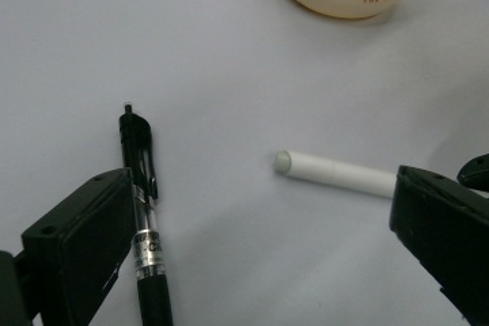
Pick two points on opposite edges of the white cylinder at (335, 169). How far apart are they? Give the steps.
Actual span ≈ 1.2 cm
Edges: (332, 184), (337, 161)
Span in pixels = √((337 - 332)² + (184 - 161)²) = 24 px
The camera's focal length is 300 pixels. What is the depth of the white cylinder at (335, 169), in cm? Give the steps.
Distance from the camera = focal length · actual span / span in pixels = 300 · 1.2 / 24 = 15.0 cm
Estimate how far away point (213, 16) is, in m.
0.221
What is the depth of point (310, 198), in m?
0.150
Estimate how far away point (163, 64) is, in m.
0.193
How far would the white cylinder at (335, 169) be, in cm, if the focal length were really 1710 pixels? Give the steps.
Distance from the camera = focal length · actual span / span in pixels = 1710 · 1.2 / 24 = 85.5 cm
